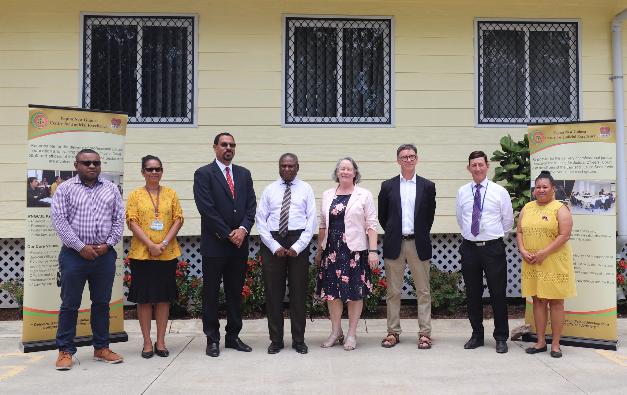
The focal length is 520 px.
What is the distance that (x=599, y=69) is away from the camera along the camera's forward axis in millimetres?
7215

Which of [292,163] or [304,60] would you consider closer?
[292,163]

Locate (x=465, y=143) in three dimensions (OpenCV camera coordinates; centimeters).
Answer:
(207, -73, 712)

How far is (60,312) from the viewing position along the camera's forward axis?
462cm

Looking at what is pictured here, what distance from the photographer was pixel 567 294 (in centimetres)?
495

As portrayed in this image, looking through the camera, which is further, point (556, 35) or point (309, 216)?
point (556, 35)

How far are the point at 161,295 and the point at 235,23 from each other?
3.90m

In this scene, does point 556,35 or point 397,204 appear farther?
point 556,35

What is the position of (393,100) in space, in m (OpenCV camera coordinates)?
(1.09, -1.32, 7.12)

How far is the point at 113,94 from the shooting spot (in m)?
7.10

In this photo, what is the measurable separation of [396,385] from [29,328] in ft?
11.3

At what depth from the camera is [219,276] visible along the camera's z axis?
5.07 meters

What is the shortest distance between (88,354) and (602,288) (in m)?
5.15

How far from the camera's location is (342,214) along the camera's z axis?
16.9 ft

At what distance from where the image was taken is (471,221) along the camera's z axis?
525 centimetres

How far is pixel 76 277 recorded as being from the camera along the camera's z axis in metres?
4.60

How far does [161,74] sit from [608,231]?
5.75m

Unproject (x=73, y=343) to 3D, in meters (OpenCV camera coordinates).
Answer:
(-2.13, 1.29, 4.65)

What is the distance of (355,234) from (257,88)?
287 cm

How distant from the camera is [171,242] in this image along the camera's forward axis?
4.99 m

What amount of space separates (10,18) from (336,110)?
14.6ft
